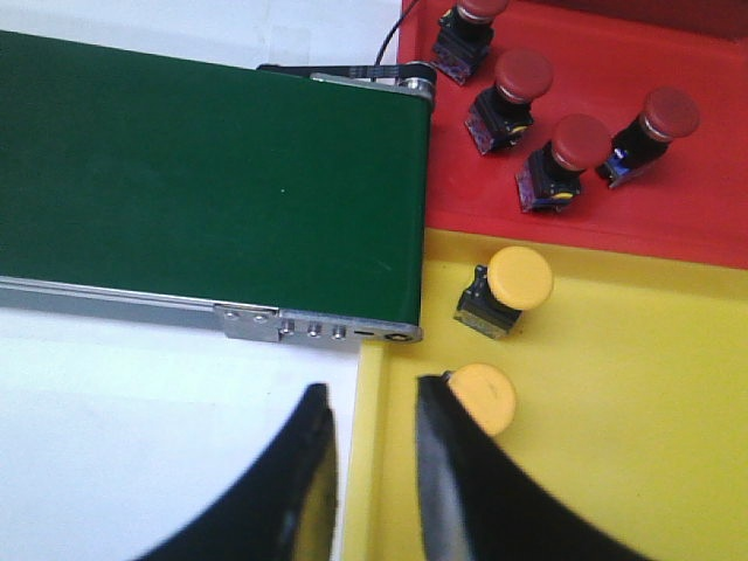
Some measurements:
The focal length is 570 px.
Which is the closer one to the gripper tips, the yellow button at (520,275) or the red tray at (684,210)?
yellow button
How should I move, left or right, to get my gripper in line with the yellow tray at (627,368)?
right
Along the approach direction, how far is the yellow tray at (627,368) past the fingertips in centimeters? No need to be exact. Leave out the unit.
25
